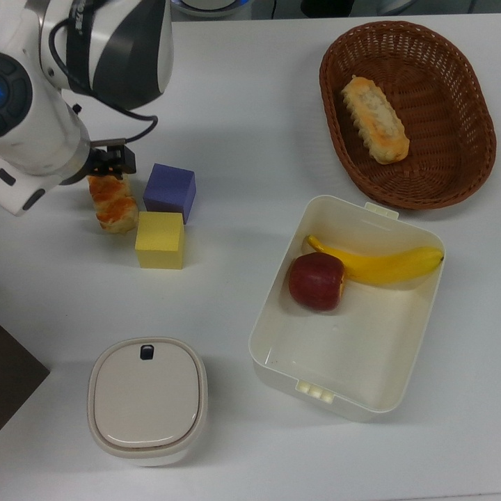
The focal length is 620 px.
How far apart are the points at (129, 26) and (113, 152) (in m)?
0.23
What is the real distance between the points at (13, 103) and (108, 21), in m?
0.12
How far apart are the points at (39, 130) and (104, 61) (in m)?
0.09
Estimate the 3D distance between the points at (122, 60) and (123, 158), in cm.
22.6
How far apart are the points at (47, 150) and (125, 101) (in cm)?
8.8
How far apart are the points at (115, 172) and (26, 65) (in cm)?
29.5
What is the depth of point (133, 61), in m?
0.57
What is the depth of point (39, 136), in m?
0.56
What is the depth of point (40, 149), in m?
0.58
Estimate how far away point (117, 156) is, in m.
0.77
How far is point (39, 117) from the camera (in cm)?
54.5
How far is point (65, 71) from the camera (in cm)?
58.2
